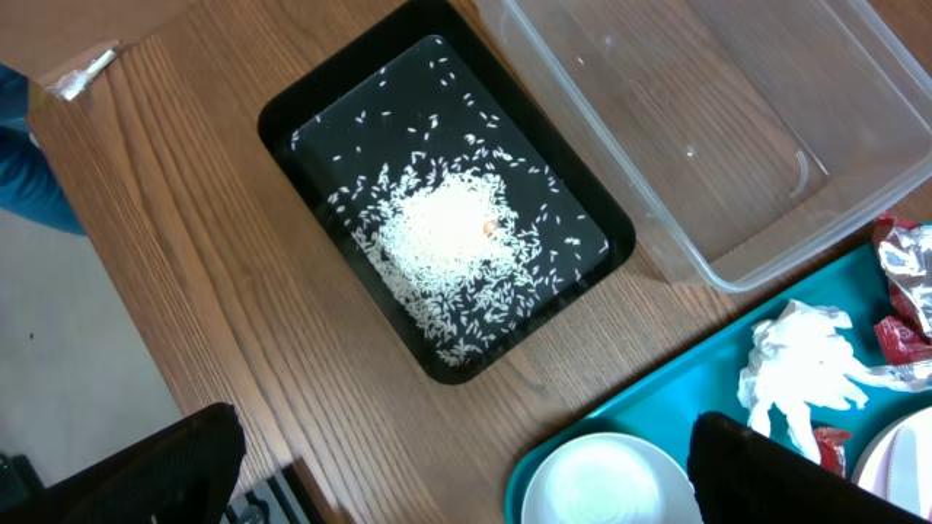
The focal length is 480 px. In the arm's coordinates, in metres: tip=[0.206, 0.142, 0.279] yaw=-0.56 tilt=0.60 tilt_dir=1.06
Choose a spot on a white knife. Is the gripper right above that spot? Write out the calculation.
White knife: at (905, 460)
Where the gripper would land: (478, 356)
Offset right in the picture ≈ 0.308 m
Offset up in the picture ≈ -0.071 m
Picture right, in the arm's axes = (cos(yaw), sin(yaw)) = (cos(-0.56), sin(-0.56)) = (0.847, -0.531)
Picture up, in the arm's axes = (-sin(yaw), cos(yaw)) = (0.531, 0.847)
Move = offset right × picture right + offset up × picture up = 0.308 × (0.847, -0.531) + (-0.071) × (0.531, 0.847) = (0.223, -0.224) m
Target = tip + move = (0.206, 0.142) + (0.223, -0.224) = (0.429, -0.082) m
Distance to move = √(0.223² + (-0.224)²) = 0.316 m
Lined up (within 0.02 m)? 0.316 ≥ 0.02, so no
